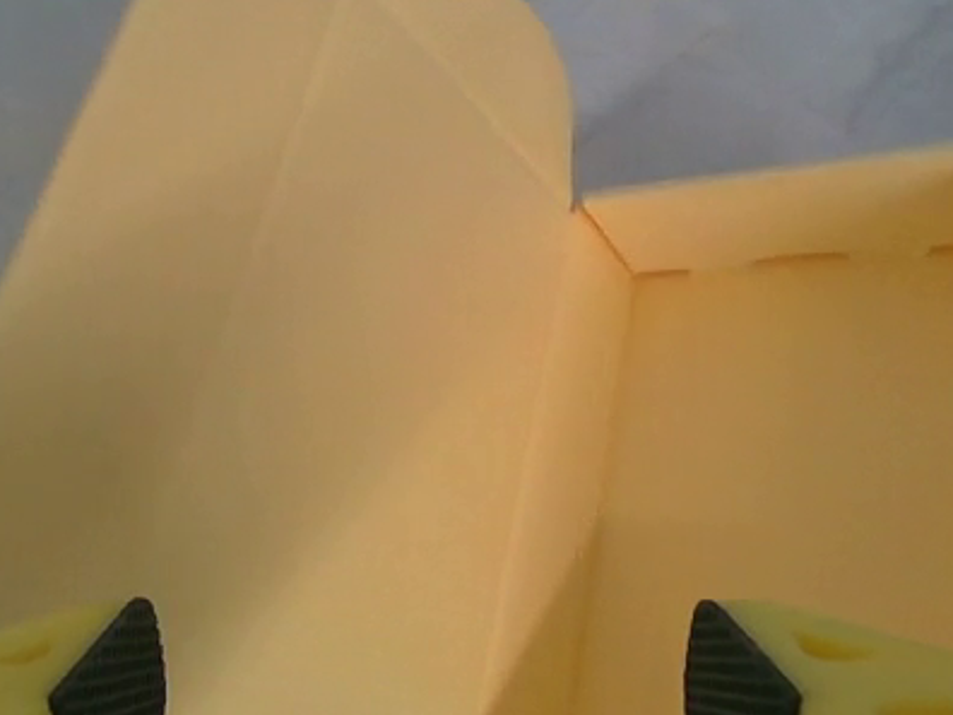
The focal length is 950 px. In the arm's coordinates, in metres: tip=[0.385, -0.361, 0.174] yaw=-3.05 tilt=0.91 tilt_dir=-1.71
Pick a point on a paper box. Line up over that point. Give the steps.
Paper box: pixel (424, 434)
Spot straight below the gripper: (268, 686)
Offset right in the picture ≈ 0.036 m
Offset up in the picture ≈ 0.057 m
Picture right, in the arm's axes = (cos(yaw), sin(yaw)) = (cos(-3.05), sin(-3.05)) = (-0.996, -0.091)
Picture up, in the arm's axes = (-sin(yaw), cos(yaw)) = (0.091, -0.996)
Move = offset right · picture right + offset up · picture up = 0.036 · (-0.996, -0.091) + 0.057 · (0.091, -0.996) = (-0.031, -0.060) m
Target = tip + move = (0.385, -0.361) + (-0.031, -0.060) = (0.354, -0.421) m
Distance to move = √((-0.031)² + (-0.060)²) = 0.068 m
Lined up before moving (within 0.02 m)? 0.068 ≥ 0.02, so no
